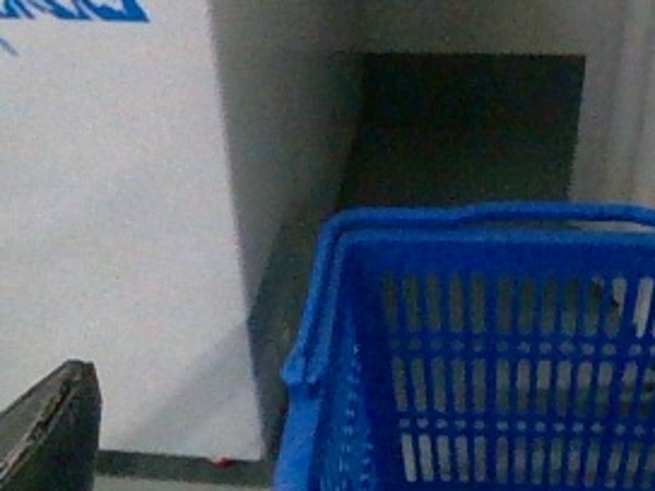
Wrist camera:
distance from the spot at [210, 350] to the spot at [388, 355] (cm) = 12.7
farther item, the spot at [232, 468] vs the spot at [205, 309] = spot at [232, 468]
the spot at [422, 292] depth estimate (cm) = 62.7
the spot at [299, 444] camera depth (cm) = 48.5
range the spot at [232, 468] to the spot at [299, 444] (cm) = 35.4
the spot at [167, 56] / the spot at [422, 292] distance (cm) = 22.3
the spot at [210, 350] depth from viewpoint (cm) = 68.7
